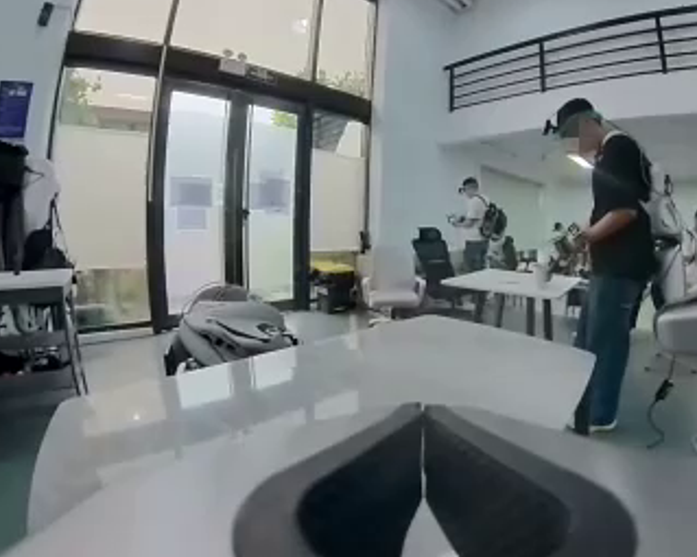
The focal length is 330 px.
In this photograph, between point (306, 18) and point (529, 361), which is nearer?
point (529, 361)

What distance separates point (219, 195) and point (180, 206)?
0.432 meters

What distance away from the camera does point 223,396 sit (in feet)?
2.255

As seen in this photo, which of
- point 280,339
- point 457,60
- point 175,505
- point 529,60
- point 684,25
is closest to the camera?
point 175,505

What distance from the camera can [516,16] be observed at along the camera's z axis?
11.963 ft

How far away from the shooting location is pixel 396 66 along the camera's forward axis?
4231 mm

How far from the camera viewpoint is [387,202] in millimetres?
4557

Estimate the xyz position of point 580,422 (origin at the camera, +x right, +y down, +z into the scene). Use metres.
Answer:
(0.654, 0.447, 0.786)

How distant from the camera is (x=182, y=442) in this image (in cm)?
52.8

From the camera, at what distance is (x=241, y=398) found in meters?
0.681

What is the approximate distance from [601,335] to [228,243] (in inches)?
139.12

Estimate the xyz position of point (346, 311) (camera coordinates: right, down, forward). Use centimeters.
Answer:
(-3.5, 43.2, 437.6)

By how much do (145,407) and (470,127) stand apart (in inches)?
202.68

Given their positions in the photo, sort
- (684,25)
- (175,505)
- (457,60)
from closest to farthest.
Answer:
(175,505)
(684,25)
(457,60)

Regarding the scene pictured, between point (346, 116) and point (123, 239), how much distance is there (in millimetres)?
3100

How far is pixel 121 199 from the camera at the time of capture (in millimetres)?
2970

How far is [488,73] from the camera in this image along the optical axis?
13.756ft

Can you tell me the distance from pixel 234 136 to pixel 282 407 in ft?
11.594

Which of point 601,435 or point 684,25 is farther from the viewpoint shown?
point 684,25

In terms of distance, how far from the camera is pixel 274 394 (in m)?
0.703

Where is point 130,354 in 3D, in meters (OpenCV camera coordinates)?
(-2.003, 0.713, 2.852)

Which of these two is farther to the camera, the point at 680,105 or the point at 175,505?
the point at 680,105

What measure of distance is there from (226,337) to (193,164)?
281.2cm
